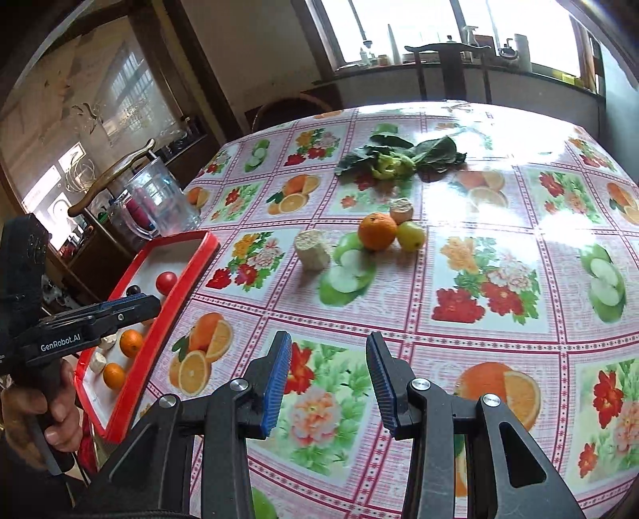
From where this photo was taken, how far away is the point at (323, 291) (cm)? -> 21.3 centimeters.
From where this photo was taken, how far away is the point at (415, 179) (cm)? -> 27.2 centimeters.
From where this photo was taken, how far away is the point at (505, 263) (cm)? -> 16.9 centimeters.
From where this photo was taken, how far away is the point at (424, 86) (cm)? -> 94.1 centimeters.
